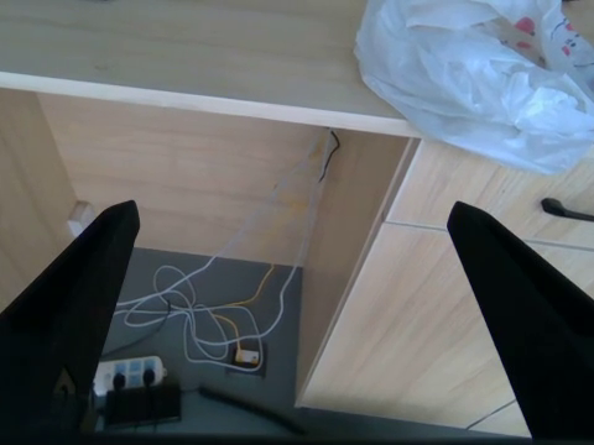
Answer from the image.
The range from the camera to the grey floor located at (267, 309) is 1277 millimeters.
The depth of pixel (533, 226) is 517 millimeters.
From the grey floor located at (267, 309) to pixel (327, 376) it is 411 millimeters.
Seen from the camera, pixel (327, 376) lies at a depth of 903 millimeters.
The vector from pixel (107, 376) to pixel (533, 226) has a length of 1059 millimeters.
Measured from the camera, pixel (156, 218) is 1230 millimeters away.
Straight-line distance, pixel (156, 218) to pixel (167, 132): 333 millimeters.
